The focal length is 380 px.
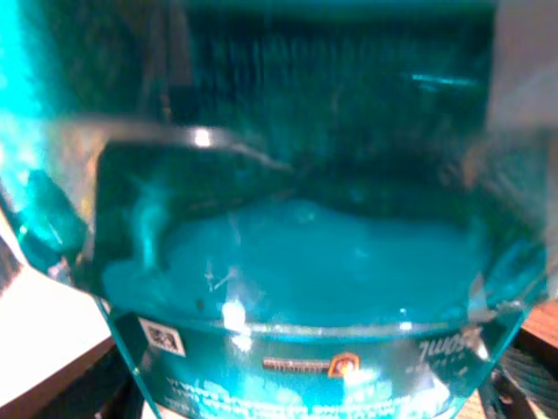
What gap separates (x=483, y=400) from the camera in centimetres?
7.9

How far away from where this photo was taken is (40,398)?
62 mm

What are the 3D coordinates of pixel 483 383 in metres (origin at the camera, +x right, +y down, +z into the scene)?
(0.043, 0.036, 0.076)

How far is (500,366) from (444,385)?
0.015m

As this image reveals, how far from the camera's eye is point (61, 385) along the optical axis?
65 millimetres

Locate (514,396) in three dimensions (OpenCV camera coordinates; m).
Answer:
(0.043, 0.034, 0.067)

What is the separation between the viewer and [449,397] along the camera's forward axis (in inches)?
2.58

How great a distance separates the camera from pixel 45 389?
6.5cm

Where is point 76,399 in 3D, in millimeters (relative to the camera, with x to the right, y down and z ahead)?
(-33, 31, 63)

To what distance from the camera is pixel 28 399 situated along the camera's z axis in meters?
0.063

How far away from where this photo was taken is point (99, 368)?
71 mm

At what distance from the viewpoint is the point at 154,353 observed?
2.49 inches

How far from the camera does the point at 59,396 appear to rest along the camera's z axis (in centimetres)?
6.2
